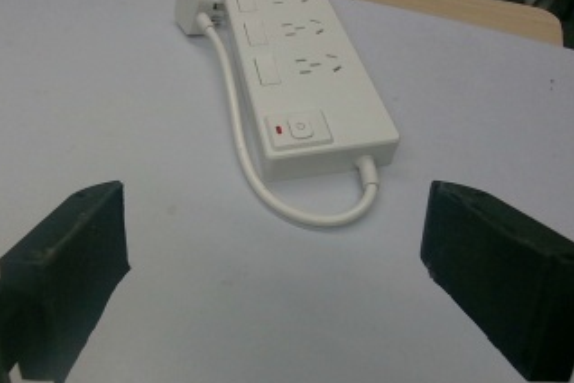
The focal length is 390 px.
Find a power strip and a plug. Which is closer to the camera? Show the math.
Power strip: at (324, 125), depth ~ 24.6 cm
Plug: at (197, 2), depth ~ 31.7 cm
Compare the depths: 24.6 < 31.7
Closer: power strip
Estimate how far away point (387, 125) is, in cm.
24.8
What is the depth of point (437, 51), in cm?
32.8
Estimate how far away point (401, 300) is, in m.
0.210
